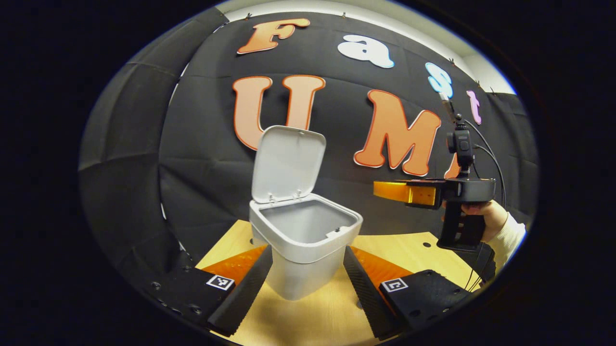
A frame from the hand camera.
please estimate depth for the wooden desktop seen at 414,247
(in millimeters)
600 mm
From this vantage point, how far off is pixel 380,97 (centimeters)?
47.0 cm
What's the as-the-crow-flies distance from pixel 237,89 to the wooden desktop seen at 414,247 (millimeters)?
1211 mm
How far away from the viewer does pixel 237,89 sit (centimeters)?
48.7 cm
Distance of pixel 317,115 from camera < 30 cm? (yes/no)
no
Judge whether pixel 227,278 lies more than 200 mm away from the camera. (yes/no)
no
